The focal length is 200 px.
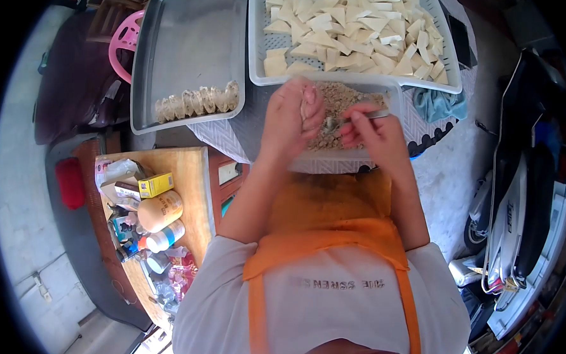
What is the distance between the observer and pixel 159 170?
2.059 feet

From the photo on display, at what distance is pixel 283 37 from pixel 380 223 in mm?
412

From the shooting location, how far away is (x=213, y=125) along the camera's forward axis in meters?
0.41

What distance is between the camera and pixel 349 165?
1.281ft

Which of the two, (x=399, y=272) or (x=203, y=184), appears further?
(x=203, y=184)

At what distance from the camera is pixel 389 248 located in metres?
0.23

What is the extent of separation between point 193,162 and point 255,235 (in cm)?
39.4

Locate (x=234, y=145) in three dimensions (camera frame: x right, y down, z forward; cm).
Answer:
(-10.4, -6.8, 41.1)

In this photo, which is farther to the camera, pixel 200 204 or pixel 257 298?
pixel 200 204

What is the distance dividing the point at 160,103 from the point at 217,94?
0.525 ft

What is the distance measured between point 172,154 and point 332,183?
1.702ft

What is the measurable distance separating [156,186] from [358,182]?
56.8 cm

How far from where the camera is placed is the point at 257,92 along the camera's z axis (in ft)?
1.24

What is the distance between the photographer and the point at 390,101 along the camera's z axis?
297mm

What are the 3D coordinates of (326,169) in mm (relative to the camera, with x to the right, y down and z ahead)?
(90, -16, 394)

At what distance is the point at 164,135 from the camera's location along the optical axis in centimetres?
121.9

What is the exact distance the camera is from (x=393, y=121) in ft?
0.73

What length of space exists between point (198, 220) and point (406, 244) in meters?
0.62

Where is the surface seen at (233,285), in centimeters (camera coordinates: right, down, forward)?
(-6.0, 12.7, 19.9)

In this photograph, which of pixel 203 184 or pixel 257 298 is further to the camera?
pixel 203 184

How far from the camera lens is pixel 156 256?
0.63 metres
